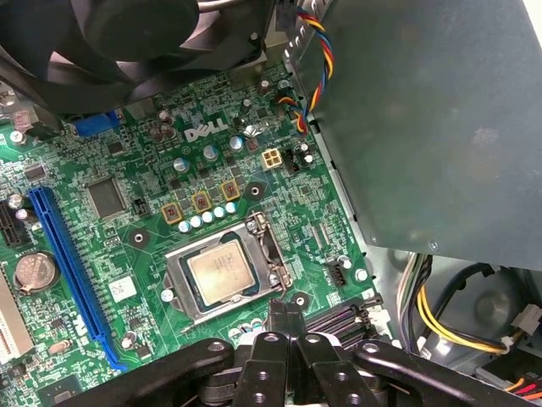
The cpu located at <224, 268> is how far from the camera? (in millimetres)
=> Looks like 200mm.
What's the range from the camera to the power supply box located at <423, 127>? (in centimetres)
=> Approximately 13.1cm.
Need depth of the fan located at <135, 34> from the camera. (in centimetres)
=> About 10.8cm.
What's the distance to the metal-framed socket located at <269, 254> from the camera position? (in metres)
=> I'd say 0.210m.
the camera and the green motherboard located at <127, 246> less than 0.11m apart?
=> no
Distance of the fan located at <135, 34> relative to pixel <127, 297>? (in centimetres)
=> My estimate is 14.6cm.
